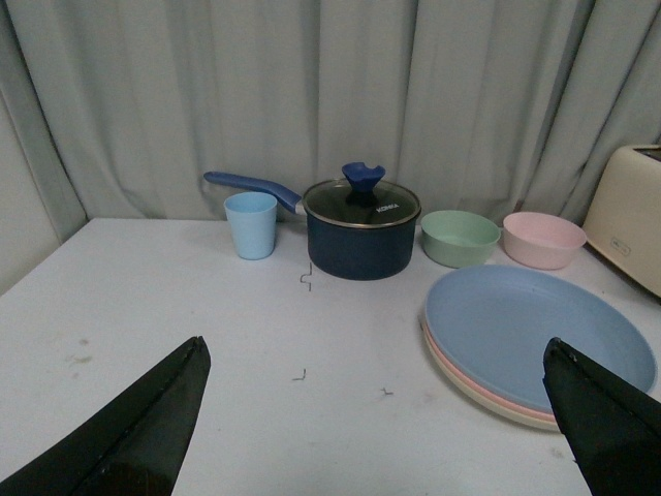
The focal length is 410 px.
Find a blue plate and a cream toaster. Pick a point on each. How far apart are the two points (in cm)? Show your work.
Blue plate: at (494, 315), depth ≈ 49.3 cm
Cream toaster: at (623, 221), depth ≈ 59.0 cm
Offset across the image ≈ 25.7 cm
Depth offset = 59.0 − 49.3 = 9.7 cm
Straight-line distance = √(offset across the image² + depth offset²) = √(25.7² + 9.7²) = 27.5 cm
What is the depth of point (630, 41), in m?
0.534
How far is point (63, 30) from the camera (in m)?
0.528
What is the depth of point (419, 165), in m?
0.644
